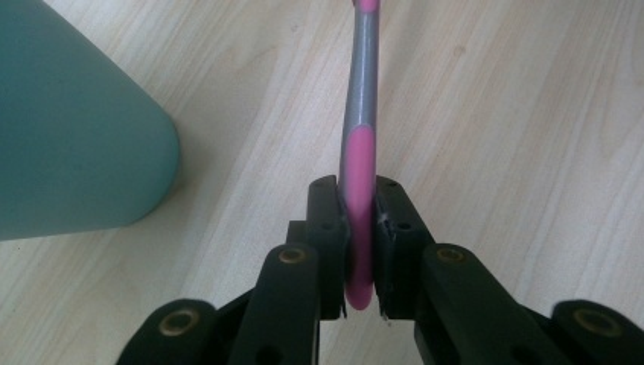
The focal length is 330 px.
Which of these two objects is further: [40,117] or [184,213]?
[184,213]

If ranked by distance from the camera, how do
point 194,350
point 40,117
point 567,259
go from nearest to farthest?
point 194,350 < point 40,117 < point 567,259

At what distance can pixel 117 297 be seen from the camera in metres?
0.161

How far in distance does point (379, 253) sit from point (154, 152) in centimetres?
11.4

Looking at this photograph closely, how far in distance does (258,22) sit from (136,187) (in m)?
0.107

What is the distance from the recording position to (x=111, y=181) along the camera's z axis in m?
0.122

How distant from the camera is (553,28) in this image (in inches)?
6.44

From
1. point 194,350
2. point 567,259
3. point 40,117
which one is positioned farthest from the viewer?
point 567,259

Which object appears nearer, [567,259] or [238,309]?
[238,309]

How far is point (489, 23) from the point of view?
0.547 ft

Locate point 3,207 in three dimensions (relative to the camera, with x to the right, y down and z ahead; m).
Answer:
(-0.085, 0.007, 0.088)

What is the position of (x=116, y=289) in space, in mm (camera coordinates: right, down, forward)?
(-102, 53, 162)

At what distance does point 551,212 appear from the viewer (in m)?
0.151

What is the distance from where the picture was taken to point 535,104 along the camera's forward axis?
158 millimetres

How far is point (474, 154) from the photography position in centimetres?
15.8

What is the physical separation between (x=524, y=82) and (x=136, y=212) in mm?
196

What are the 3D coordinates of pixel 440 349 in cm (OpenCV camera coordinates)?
(2.3, 3.3, 6.4)

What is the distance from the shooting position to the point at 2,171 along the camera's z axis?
0.080 metres

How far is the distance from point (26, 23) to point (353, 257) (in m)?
0.102

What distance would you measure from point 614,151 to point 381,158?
0.107 metres

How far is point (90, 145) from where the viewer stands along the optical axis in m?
0.105
